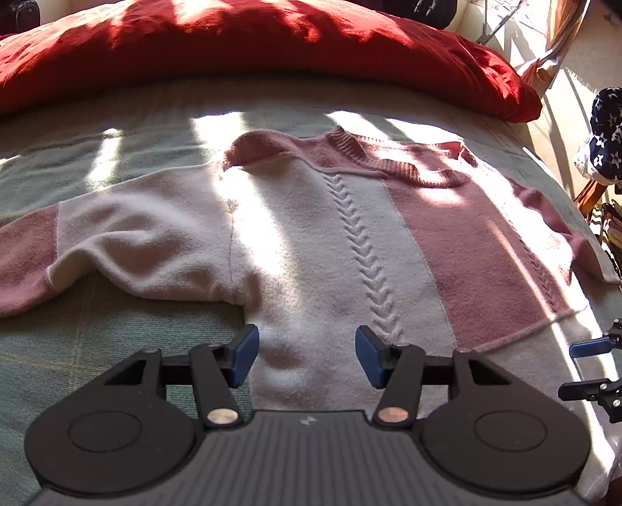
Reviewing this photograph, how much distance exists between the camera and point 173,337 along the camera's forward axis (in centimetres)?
16.7

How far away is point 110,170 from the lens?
0.25 metres

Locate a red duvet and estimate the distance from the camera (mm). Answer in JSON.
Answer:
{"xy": [253, 50], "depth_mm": 375}

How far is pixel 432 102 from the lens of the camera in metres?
0.51

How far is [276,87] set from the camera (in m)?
0.40

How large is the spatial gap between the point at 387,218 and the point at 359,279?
0.08 m

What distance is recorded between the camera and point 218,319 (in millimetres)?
180

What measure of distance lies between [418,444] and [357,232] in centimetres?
20.1

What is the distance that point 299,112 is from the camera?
364mm

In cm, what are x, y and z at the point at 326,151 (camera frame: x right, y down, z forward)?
(2.1, -12.2, 30.0)

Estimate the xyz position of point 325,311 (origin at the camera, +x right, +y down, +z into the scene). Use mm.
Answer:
(12, 32, 191)

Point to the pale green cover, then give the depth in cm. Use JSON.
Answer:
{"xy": [97, 343], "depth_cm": 15.2}

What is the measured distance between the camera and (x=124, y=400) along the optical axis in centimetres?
5.9

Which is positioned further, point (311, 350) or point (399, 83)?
point (399, 83)

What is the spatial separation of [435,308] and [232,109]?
1.124ft

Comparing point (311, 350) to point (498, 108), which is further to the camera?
point (498, 108)

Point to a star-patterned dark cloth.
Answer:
[607,132]

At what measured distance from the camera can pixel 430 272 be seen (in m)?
0.23

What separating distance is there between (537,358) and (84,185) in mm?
477

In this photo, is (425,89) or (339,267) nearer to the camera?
(339,267)
